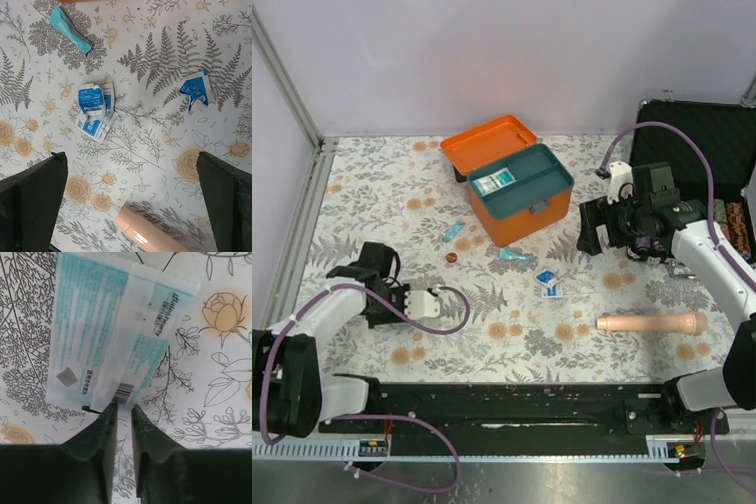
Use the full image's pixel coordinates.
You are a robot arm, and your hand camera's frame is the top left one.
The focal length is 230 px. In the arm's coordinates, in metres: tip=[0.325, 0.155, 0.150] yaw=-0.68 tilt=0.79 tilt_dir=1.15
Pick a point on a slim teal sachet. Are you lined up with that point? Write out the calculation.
Slim teal sachet: pixel (70, 29)
Going straight down, the gripper lands at: (162, 129)
Error right in the image ≈ -0.117 m
Error up in the image ≈ 0.128 m
Image right, in the arm's axes = (cos(yaw), sin(yaw)) = (cos(-0.68), sin(-0.68)) = (0.778, -0.629)
Image up, in the arm's axes = (-sin(yaw), cos(yaw)) = (0.629, 0.778)
Move = error right · image right + error up · image up = -0.117 · (0.778, -0.629) + 0.128 · (0.629, 0.778) = (-0.011, 0.173) m
Target = tip + move = (0.325, 0.155) + (-0.011, 0.173) = (0.314, 0.328) m
Distance to move = √((-0.011)² + 0.173²) = 0.173 m
Lined up (within 0.02 m)? 0.173 ≥ 0.02, so no
